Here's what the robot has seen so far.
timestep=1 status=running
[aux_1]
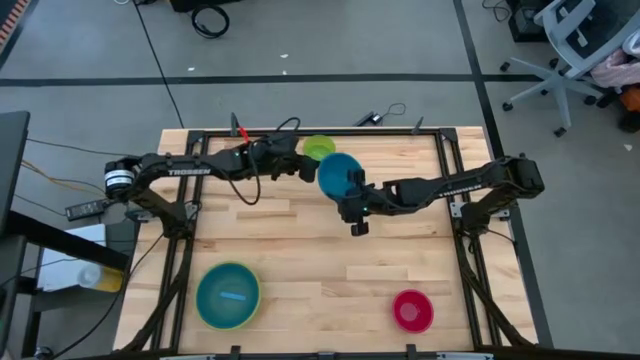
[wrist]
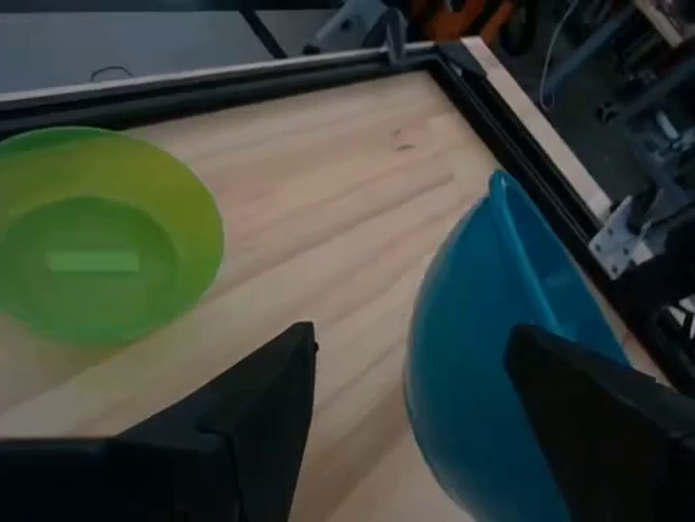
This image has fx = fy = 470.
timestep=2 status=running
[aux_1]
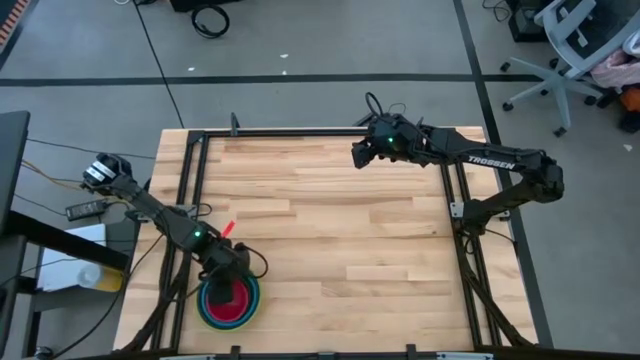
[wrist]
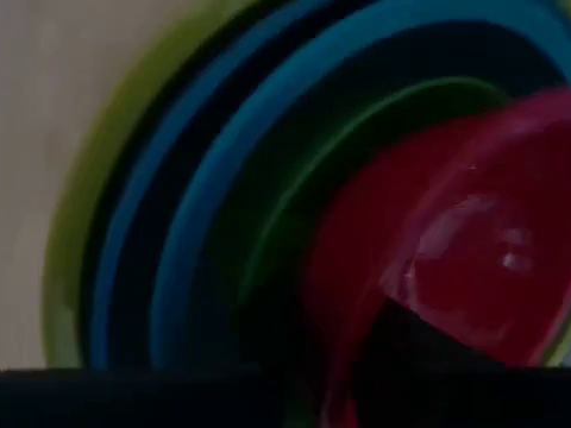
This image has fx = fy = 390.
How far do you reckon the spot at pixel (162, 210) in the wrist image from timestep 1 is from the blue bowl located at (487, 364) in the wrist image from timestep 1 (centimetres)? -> 23.1 cm
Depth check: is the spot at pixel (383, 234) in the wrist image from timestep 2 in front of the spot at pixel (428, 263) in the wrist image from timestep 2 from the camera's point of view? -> Yes
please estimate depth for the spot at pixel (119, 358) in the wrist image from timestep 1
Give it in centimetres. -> 24.7 cm
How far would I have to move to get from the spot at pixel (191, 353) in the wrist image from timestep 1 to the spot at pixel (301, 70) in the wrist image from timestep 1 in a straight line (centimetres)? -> 27.7 cm
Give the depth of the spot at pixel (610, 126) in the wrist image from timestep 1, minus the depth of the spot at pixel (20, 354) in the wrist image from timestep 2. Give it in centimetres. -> 259.0 cm
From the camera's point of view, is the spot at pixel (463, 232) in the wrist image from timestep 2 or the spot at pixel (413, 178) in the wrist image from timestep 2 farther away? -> The spot at pixel (463, 232) in the wrist image from timestep 2
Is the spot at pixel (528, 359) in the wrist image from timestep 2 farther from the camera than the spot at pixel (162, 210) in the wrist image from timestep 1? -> No
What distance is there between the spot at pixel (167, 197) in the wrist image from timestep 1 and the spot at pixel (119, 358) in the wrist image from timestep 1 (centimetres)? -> 9.6 cm
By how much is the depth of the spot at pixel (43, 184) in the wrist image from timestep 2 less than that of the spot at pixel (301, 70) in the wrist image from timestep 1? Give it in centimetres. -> 28.9 cm
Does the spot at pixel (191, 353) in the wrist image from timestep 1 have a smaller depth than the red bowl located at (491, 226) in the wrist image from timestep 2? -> No
